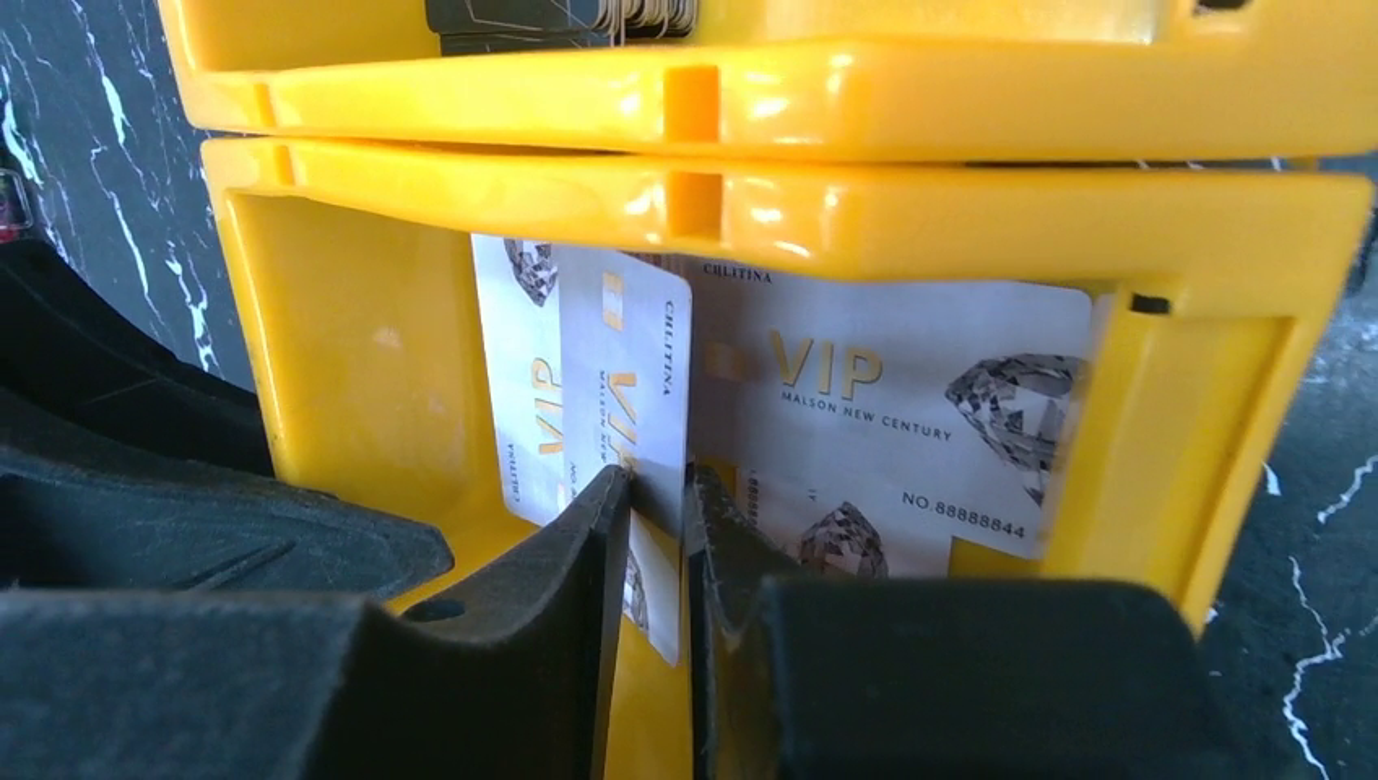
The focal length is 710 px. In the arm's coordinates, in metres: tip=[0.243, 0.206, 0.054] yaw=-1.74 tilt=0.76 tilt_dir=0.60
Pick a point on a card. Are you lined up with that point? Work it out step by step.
Card: pixel (624, 299)
Going straight down, the gripper lands at: (704, 446)
Error right in the image ≈ -0.005 m
Error up in the image ≈ 0.039 m
Image right, in the arm's axes = (cos(yaw), sin(yaw)) = (cos(-1.74), sin(-1.74)) = (-0.168, -0.986)
Image up, in the arm's axes = (-sin(yaw), cos(yaw)) = (0.986, -0.168)
Move = error right × image right + error up × image up = -0.005 × (-0.168, -0.986) + 0.039 × (0.986, -0.168) = (0.039, -0.002) m
Goal = tip + move = (0.243, 0.206) + (0.039, -0.002) = (0.282, 0.204) m
Distance to move = √(0.039² + (-0.002)²) = 0.039 m
Lined up (within 0.02 m)? 0.039 ≥ 0.02, so no
